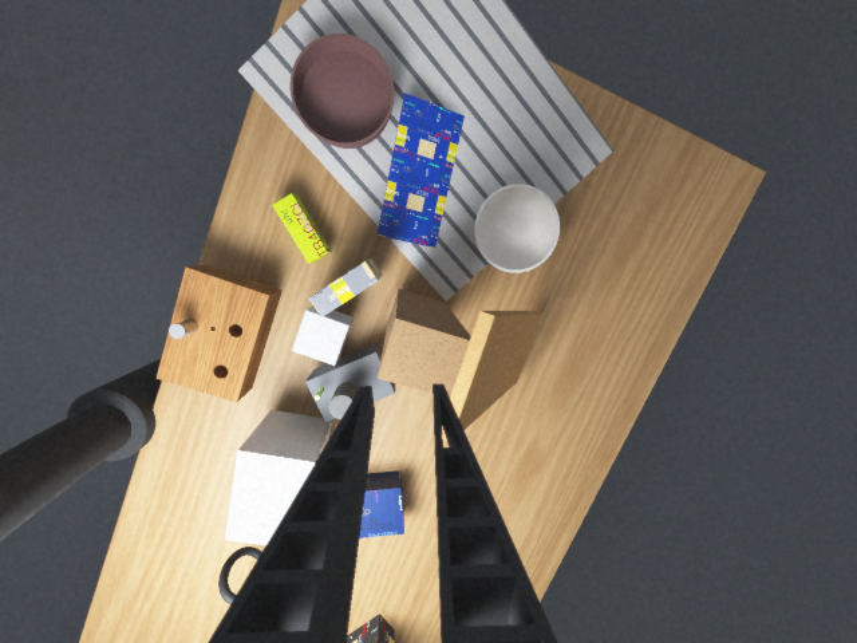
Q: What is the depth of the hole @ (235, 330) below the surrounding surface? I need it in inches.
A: 0.6
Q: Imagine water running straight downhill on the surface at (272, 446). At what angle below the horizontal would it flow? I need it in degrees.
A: 90
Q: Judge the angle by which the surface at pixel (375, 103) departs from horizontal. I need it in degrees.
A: 0
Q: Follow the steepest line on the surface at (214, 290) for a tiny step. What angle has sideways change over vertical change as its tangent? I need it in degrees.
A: 90
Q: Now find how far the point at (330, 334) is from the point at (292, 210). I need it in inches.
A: 5.5
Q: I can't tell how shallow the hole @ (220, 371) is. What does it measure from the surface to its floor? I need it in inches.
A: 0.9
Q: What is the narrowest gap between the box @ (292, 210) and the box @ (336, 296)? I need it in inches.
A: 1.2
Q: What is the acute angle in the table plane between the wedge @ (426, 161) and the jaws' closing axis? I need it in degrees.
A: 76
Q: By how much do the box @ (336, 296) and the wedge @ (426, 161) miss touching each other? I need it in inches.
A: 1.1
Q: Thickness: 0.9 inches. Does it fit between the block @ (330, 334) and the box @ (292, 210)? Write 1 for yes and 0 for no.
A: 1
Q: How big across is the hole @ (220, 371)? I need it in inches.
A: 0.6
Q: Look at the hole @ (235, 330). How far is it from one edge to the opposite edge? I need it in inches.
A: 0.6
